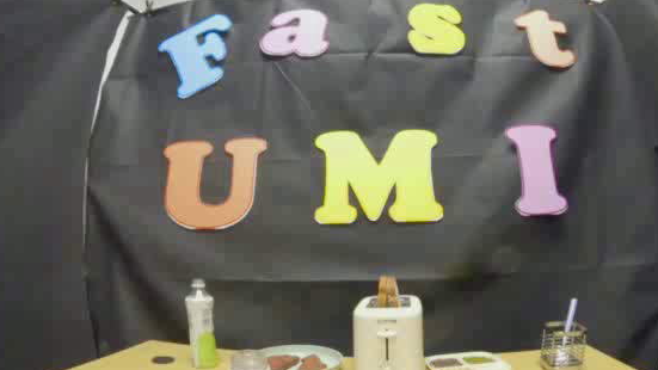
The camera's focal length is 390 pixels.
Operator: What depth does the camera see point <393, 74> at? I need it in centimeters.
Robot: 107.9 centimeters
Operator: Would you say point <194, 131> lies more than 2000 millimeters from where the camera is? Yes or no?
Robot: no
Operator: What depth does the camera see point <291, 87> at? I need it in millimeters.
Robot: 1107 millimeters
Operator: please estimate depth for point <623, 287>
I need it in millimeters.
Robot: 810 millimeters
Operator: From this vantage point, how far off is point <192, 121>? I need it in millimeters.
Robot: 1095 millimeters
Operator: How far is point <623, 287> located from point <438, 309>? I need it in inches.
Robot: 22.3 inches
